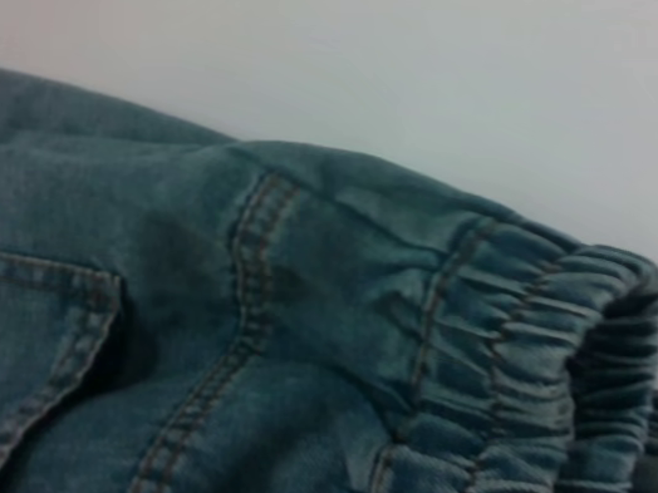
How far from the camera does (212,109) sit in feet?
1.031

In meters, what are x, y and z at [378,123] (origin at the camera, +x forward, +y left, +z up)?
(0.296, -0.019, 0.048)

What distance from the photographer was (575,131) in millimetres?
279

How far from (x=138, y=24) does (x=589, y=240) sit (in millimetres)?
217

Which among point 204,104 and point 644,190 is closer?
point 644,190

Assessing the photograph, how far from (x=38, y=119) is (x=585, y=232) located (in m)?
0.219

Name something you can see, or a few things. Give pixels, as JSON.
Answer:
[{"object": "puckered waistband", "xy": [529, 370]}]

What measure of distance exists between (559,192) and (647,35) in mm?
80

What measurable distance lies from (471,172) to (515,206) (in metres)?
0.021

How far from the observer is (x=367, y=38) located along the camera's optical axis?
0.319 meters

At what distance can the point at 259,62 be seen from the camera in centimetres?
32.3

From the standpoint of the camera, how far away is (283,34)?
0.328 m

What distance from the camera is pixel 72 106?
12.40 inches

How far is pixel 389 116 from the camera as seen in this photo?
29.7cm

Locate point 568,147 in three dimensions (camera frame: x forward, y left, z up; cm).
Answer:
(27.7, -8.7, 3.6)

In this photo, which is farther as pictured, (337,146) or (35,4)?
(35,4)

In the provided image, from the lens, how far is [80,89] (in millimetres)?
318
